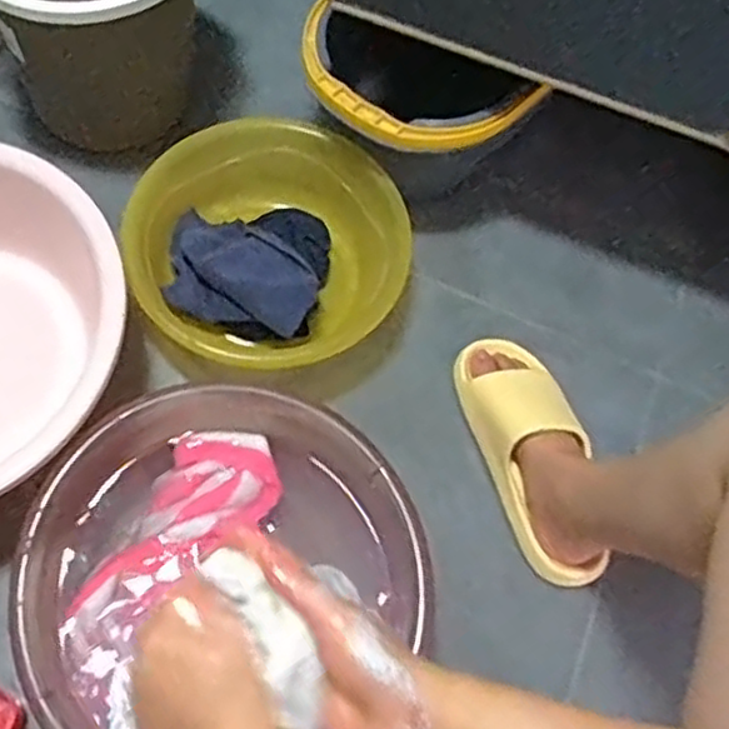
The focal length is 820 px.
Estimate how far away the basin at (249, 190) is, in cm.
90.8
